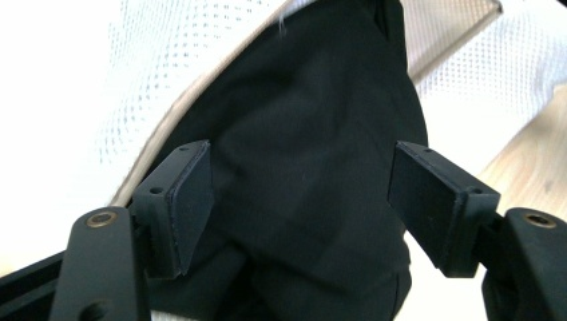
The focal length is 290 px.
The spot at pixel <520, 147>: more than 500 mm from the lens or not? no
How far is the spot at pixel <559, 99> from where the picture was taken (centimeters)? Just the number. 24.7
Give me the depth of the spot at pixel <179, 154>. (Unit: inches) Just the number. 3.6
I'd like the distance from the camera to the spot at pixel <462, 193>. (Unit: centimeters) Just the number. 6.9
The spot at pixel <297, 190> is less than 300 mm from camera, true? yes
